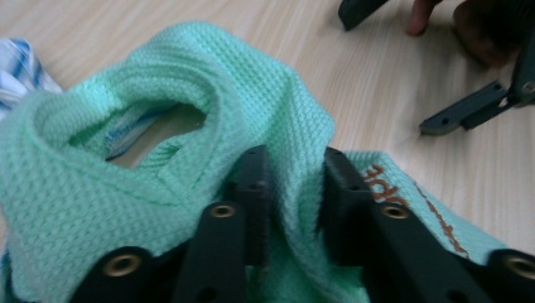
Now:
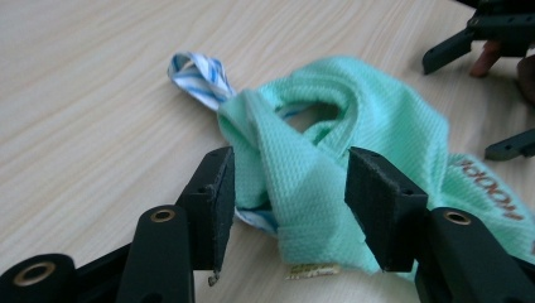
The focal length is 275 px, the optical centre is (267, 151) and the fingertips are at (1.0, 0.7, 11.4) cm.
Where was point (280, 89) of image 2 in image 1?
[114, 82]
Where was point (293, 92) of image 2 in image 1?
[130, 88]
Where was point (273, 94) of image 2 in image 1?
[105, 90]
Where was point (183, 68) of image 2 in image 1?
out of view
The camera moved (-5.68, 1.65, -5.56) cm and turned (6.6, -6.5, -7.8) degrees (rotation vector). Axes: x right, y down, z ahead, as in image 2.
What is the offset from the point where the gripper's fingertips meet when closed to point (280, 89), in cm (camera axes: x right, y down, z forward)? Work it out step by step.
In image 1: (114, 82)
Lens distortion: small
With the camera's turn undone = (114, 82) rotated by (-6.6, 6.5, 7.8) degrees = (163, 101)
Parallax in x = 163 - 280 = -117 px
Pixels from centre = 163 - 267 = -104 px
Depth = (focal length * move right - pixels from centre * move ahead) / parallax = (275 * (-5.68) - (-104) * (-5.56)) / (-117) = (-1562 - 578.24) / (-117) = -2140.24 / (-117) = 18.3 cm
Right of the camera = (x - centre x) * depth / focal length = (280 - 267) * 18.3 / 275 = 0.9 cm
Down from the camera = (y - centre y) * depth / focal length = (89 - 151) * 18.3 / 275 = -4.1 cm
Offset = (right, down, depth) - fingertips = (0.9, -4.1, 18.3) - (1.0, 0.7, 11.4) = (-0.1, -4.8, 6.9) cm
Between the fingers? no
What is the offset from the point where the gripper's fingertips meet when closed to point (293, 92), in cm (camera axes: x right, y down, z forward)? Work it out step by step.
In image 1: (130, 88)
Lens distortion: small
With the camera's turn undone = (130, 88) rotated by (-6.6, 6.5, 7.8) degrees = (176, 108)
Parallax in x = 176 - 293 = -117 px
Pixels from centre = 176 - 267 = -91 px
Depth = (focal length * move right - pixels from centre * move ahead) / parallax = (275 * (-5.68) - (-91) * (-5.56)) / (-117) = (-1562 - 505.96) / (-117) = -2067.96 / (-117) = 17.7 cm
Right of the camera = (x - centre x) * depth / focal length = (293 - 267) * 17.7 / 275 = 1.7 cm
Down from the camera = (y - centre y) * depth / focal length = (92 - 151) * 17.7 / 275 = -3.8 cm
Offset = (right, down, depth) - fingertips = (1.7, -3.8, 17.7) - (1.0, 0.7, 11.4) = (0.7, -4.5, 6.3) cm
Between the fingers? no
